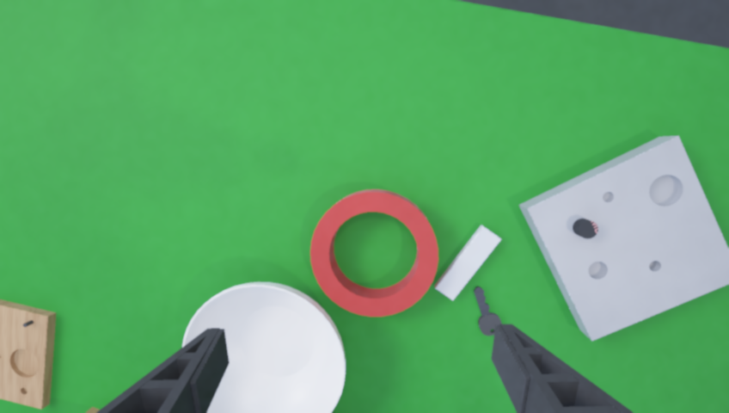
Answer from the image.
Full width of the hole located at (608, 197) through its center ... 0.3 inches
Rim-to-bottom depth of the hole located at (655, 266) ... 0.2 inches
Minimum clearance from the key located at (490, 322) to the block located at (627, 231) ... 2.3 inches
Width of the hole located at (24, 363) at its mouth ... 1.2 inches
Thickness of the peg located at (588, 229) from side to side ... 0.6 inches
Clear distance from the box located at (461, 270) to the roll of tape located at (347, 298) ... 0.4 inches
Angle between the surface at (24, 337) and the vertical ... 90°
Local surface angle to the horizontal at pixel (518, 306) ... 0°
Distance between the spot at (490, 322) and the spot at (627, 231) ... 5.3 inches
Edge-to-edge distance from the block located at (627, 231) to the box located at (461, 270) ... 1.1 inches
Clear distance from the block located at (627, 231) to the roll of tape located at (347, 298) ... 3.0 inches
